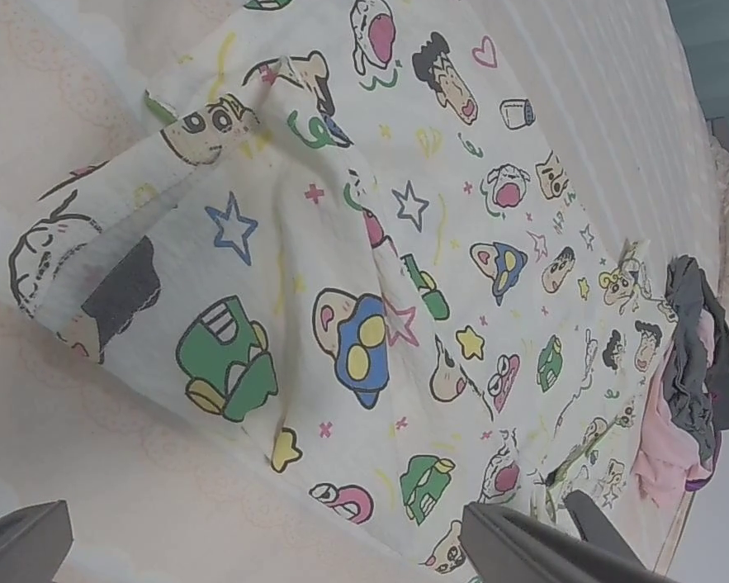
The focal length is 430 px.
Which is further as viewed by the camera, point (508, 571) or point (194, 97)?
point (194, 97)

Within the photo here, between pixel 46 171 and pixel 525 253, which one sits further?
pixel 525 253

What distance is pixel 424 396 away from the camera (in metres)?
0.218

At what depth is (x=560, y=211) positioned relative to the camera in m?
0.359

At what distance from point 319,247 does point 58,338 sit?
0.104 metres

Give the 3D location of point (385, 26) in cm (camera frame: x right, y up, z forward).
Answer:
(1.8, 15.0, 22.5)

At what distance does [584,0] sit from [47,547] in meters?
0.663

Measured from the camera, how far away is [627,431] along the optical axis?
18.18 inches

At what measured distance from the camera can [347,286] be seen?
17.5 centimetres

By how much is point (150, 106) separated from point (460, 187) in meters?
0.184

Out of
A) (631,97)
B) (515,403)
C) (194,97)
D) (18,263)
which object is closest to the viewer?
(18,263)

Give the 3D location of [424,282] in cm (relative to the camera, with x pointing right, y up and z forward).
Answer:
(3.3, 0.5, 24.1)

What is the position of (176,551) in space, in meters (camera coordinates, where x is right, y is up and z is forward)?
(-0.076, -0.113, 0.154)

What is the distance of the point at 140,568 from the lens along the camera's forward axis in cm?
14.5

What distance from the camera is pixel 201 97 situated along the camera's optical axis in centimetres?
15.4

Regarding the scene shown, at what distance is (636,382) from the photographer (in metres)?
0.473

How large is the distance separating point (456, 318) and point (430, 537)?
0.460 feet

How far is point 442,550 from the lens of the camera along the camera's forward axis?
0.263m

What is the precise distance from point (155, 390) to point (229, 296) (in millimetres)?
46

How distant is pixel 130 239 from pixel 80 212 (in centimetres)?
1.9

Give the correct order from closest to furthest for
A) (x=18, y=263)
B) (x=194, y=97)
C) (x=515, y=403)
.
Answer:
1. (x=18, y=263)
2. (x=194, y=97)
3. (x=515, y=403)

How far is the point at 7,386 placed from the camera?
0.359 feet

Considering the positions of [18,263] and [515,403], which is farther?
[515,403]
